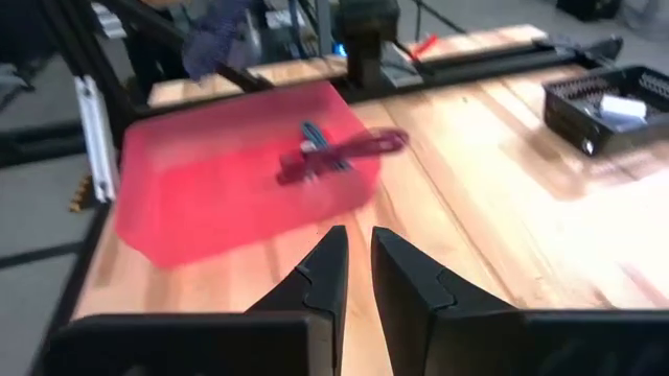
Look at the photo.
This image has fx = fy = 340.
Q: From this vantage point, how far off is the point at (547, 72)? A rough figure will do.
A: Roughly 56 cm.
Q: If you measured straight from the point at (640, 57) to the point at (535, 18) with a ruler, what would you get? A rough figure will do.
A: Roughly 90 cm in a straight line.
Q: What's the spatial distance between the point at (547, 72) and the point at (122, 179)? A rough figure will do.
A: ~63 cm
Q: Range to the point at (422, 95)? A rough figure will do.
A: Its depth is about 53 cm.
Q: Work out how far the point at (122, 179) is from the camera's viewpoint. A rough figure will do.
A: Roughly 33 cm from the viewpoint.
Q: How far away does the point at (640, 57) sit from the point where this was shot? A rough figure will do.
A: Around 223 cm.
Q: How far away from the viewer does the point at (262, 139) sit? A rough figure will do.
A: Approximately 47 cm.
